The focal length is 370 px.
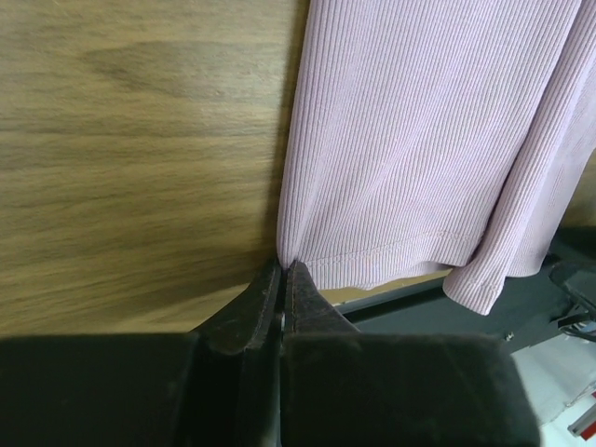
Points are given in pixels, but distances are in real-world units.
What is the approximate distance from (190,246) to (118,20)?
0.070m

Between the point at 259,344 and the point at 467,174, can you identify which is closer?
the point at 259,344

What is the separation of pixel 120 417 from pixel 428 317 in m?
0.231

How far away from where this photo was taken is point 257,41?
9.7cm

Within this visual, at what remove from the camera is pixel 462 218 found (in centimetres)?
17.5

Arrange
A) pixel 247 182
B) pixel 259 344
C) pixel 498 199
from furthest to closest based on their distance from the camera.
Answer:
pixel 498 199 → pixel 247 182 → pixel 259 344

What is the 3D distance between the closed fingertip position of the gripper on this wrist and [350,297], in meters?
0.054

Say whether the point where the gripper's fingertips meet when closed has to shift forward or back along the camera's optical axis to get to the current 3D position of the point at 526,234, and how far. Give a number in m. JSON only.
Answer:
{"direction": "forward", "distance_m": 0.060}

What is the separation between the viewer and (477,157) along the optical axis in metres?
0.156

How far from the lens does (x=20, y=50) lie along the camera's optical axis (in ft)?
0.257

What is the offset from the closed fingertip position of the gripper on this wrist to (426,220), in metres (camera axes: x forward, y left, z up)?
(0.017, -0.064, 0.020)

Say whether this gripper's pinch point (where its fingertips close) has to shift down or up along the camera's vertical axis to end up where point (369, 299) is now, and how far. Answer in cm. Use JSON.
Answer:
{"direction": "down", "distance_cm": 2.2}

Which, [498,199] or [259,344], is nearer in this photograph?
[259,344]

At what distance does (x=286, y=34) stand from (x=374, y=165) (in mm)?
56

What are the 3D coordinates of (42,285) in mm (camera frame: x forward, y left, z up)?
(112, 80, -18)

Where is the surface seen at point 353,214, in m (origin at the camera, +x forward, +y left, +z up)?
(0.146, -0.021, 0.006)

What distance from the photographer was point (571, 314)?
1.173ft

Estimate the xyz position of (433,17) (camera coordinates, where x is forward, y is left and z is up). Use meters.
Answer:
(0.113, -0.042, 0.066)

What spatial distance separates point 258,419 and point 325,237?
8.7 centimetres

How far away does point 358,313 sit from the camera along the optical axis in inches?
7.90

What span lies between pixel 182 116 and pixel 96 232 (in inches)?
1.75

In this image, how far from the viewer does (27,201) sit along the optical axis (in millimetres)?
96

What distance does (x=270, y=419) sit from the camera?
80mm

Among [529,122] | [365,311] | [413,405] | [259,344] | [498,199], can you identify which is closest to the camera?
[413,405]

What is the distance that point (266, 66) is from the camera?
102 millimetres

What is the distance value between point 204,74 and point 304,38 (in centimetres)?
3.0

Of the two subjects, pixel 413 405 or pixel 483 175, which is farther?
pixel 483 175
